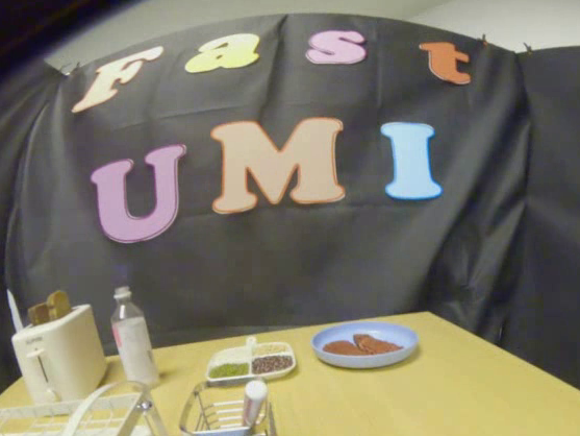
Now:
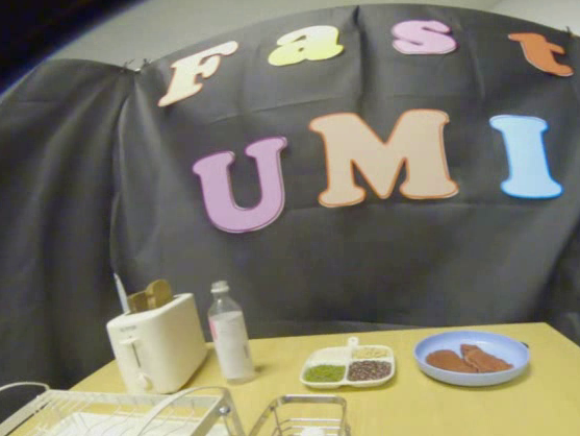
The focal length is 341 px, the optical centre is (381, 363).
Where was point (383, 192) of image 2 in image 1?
[274, 198]
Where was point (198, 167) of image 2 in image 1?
[96, 176]
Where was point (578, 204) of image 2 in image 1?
[457, 203]
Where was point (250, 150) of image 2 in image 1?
[149, 158]
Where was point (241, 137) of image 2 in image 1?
[143, 144]
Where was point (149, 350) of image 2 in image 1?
[55, 363]
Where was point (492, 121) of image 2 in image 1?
[382, 128]
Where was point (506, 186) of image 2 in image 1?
[390, 188]
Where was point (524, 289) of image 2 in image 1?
[406, 283]
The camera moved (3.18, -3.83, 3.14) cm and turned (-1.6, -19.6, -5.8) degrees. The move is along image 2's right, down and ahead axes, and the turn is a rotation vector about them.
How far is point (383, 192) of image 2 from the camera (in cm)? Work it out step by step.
Same point in image 1: (274, 198)
Lens distortion: too large to triangulate
Depth ≈ 76.6 cm
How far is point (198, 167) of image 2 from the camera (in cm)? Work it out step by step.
Same point in image 1: (96, 176)
Lens distortion: too large to triangulate
Depth ≈ 72.4 cm
